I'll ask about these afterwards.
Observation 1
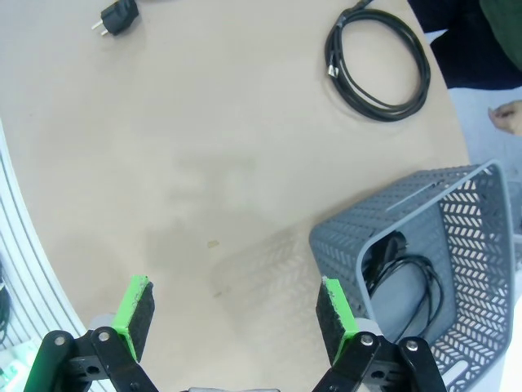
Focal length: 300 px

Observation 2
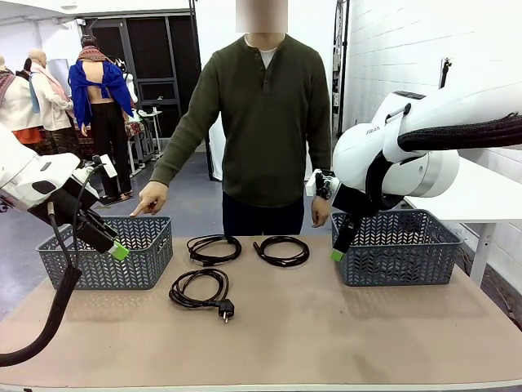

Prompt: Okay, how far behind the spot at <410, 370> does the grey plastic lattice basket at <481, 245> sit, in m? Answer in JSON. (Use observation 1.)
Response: {"answer_m": 0.243}

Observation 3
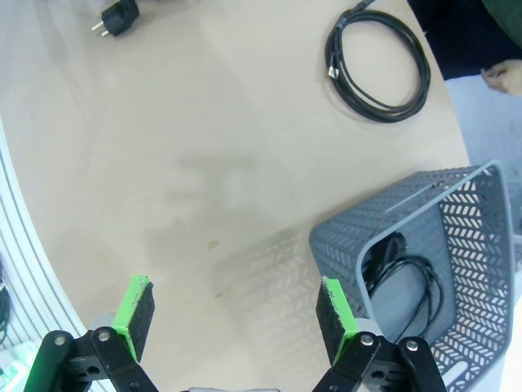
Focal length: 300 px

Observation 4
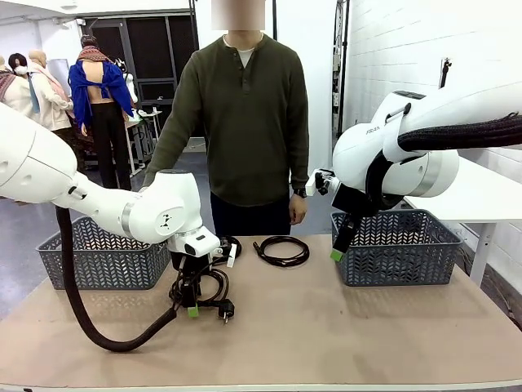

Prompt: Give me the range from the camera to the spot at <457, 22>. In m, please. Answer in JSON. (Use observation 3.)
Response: {"answer_m": 0.494}

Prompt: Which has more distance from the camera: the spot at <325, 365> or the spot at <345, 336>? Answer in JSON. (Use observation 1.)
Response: {"answer": "spot at <325, 365>"}

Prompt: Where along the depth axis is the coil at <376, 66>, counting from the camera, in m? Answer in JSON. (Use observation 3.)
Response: {"answer_m": 0.344}

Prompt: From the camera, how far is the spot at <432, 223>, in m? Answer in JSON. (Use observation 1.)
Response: {"answer_m": 0.373}

